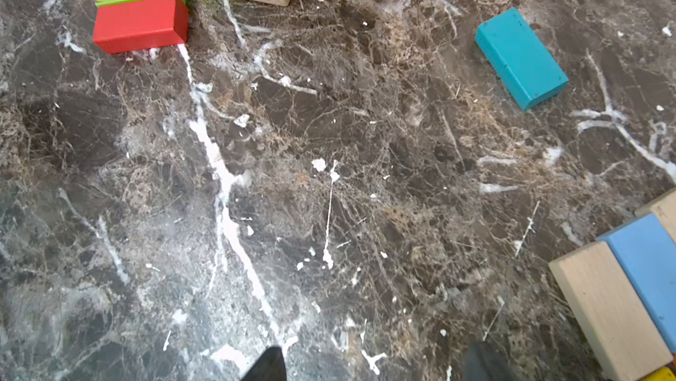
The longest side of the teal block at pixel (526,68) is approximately 0.06 m.
